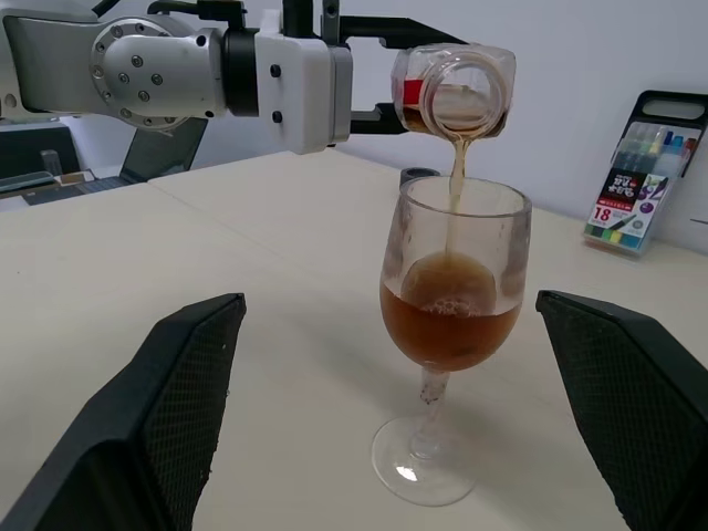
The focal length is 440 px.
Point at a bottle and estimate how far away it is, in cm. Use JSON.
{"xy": [438, 91], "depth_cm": 20.0}
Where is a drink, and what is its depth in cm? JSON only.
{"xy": [444, 321], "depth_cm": 20.5}
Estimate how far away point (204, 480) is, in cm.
7.5
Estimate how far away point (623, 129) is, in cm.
57.5
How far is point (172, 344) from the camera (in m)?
0.070
